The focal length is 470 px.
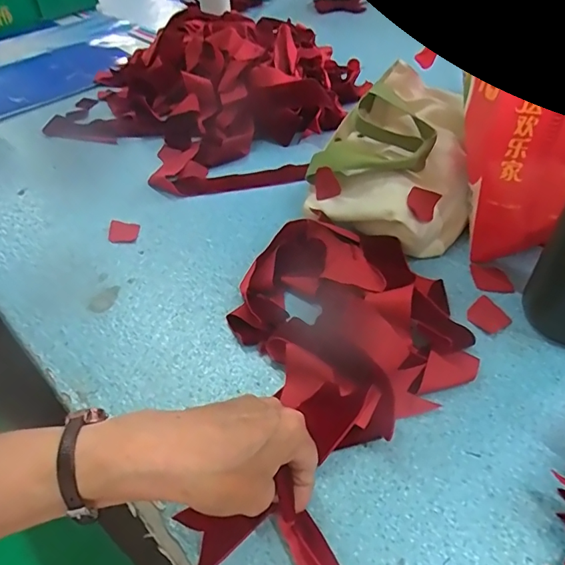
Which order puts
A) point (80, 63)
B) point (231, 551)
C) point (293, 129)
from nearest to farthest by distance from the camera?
point (231, 551), point (293, 129), point (80, 63)

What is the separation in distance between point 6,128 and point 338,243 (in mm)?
582

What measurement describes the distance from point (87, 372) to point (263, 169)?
356 mm

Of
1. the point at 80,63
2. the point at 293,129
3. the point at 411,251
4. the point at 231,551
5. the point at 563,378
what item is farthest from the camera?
the point at 80,63

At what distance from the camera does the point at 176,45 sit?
78.1cm

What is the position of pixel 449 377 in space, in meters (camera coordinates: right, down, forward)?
(0.135, 0.077, 0.378)

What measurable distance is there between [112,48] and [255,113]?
1.608 feet

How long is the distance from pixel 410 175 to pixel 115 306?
323 mm

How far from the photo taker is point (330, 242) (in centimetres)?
48.4

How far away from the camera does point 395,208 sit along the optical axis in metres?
0.454

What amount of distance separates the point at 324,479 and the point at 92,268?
322 millimetres

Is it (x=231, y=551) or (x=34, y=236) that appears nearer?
(x=231, y=551)

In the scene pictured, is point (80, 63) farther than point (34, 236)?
Yes

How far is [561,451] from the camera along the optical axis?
337mm

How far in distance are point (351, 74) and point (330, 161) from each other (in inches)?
13.20

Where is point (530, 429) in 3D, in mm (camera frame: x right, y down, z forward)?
(187, 111, 351)

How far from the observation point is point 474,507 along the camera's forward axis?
31.3 centimetres

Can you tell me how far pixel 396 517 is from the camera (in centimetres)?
31.0

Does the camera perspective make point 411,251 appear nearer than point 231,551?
No

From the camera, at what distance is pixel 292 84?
668 mm

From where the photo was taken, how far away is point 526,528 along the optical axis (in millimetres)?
303

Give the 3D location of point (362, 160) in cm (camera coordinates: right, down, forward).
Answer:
(8.4, -12.8, 49.3)

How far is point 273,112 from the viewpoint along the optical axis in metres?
0.656
